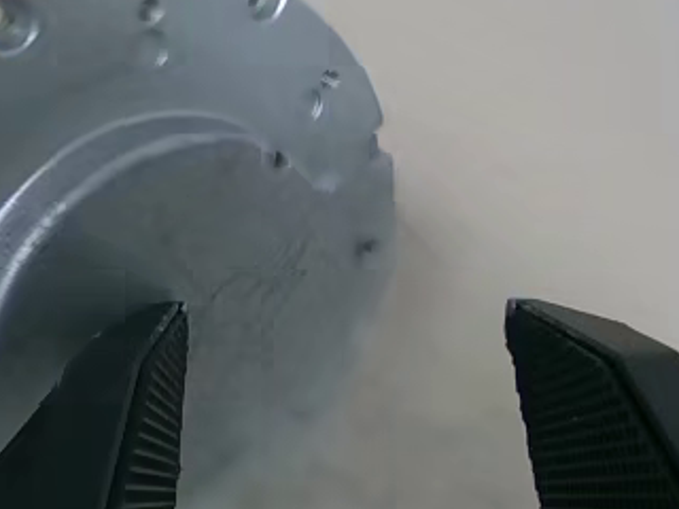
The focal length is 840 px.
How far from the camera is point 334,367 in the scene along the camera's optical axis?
14.7 cm

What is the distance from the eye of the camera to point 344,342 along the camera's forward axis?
0.473 feet

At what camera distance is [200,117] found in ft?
0.333

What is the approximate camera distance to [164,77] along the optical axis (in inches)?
3.82

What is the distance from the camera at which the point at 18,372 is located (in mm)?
93

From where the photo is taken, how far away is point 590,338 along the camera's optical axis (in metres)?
0.083

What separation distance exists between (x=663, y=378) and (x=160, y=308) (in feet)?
0.176

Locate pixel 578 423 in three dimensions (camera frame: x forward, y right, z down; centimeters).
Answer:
(8.3, 2.3, 1.6)

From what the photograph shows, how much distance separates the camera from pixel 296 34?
0.110m

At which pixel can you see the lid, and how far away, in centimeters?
(79,238), 9.2 centimeters

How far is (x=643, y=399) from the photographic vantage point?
7.3cm

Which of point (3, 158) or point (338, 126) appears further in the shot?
point (338, 126)

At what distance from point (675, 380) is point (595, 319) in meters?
0.018

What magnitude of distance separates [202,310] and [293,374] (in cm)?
3.0

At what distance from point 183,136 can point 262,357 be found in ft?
0.137

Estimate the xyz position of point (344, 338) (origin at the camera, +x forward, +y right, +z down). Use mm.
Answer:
(143, 1, 14)
